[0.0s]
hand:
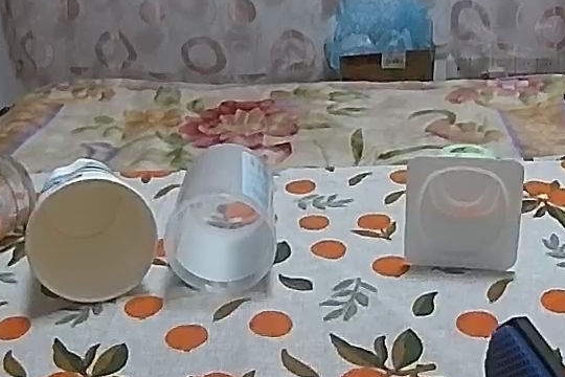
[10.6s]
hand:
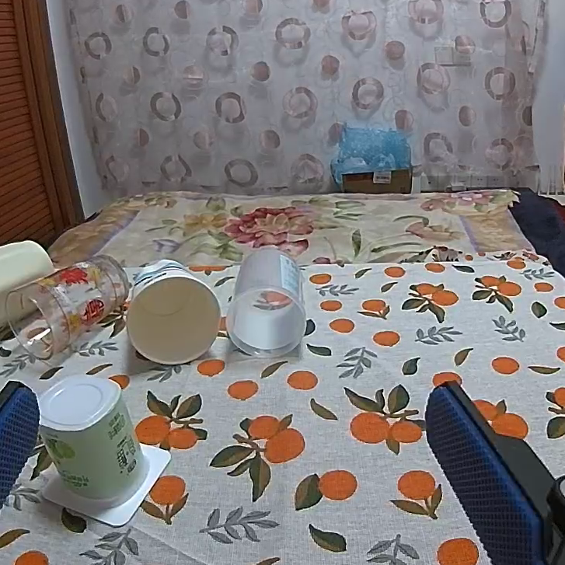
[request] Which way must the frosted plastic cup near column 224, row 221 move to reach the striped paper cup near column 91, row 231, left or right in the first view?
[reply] left
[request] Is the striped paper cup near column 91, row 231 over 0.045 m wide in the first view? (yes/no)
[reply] yes
